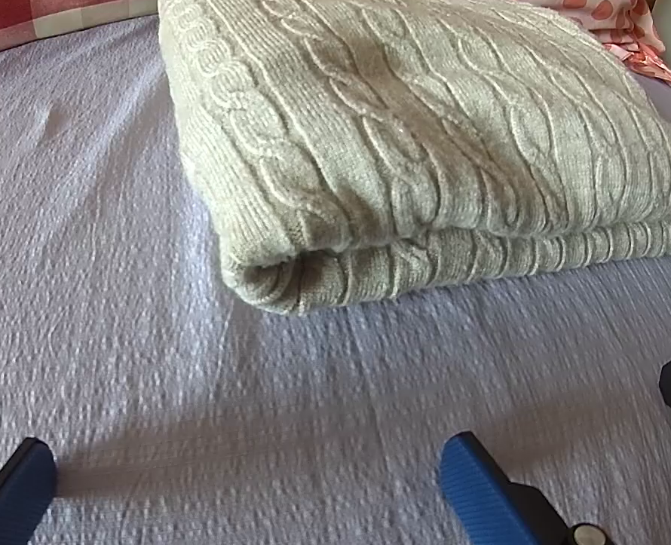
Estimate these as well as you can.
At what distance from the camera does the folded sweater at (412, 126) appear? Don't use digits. twelve centimetres
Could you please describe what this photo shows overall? A pale, cable-knit item lies folded on a bluish-grey fabric surface. Patterned cloth is partly visible along the top edge, including a red checked piece at the left. Blue and black gripper fingers show at the bottom of the view.
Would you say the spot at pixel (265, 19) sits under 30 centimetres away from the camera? yes
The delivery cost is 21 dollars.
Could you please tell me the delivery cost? The delivery cost is 21 dollars.
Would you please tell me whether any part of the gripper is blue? Yes, its fingers are blue.
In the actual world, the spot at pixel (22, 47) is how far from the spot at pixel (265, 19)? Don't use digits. twenty-one centimetres
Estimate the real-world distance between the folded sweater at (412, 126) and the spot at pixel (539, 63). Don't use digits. seven centimetres
